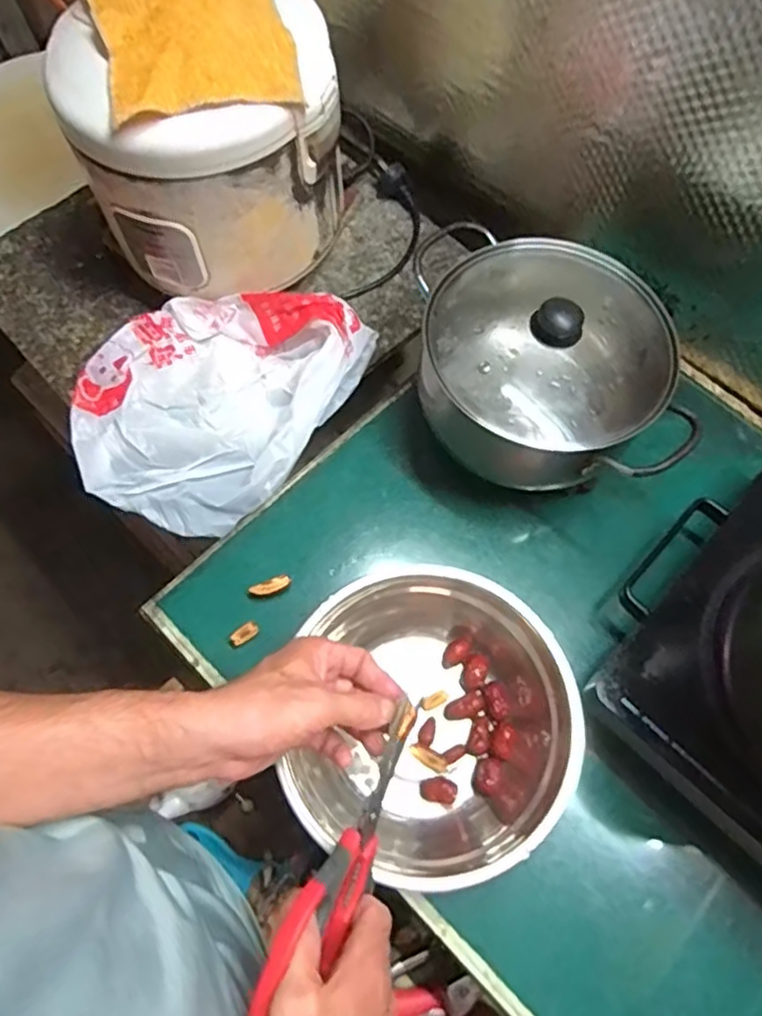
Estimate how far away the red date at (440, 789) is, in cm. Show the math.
Edges: (419, 791), (457, 791)
True span ≈ 3.1 cm
Span in the image = 457 − 419 = 38 px
Focal length ≈ 670 px
Distance = focal length × true span ÷ span in the image = 670 × 3.1 ÷ 38 = 54.7 cm
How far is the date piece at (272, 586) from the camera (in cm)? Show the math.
Edges: (249, 596), (291, 579)
True span ≈ 4.1 cm
Span in the image = √((291 − 249)² + (596 − 579)²) = 45 px
Distance = focal length × true span ÷ span in the image = 670 × 4.1 ÷ 45 = 61.0 cm
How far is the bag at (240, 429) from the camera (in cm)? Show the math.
Edges: (74, 387), (357, 387)
True span ≈ 28.9 cm
Span in the image = 357 − 74 = 283 px
Distance = focal length × true span ÷ span in the image = 670 × 28.9 ÷ 283 = 68.4 cm
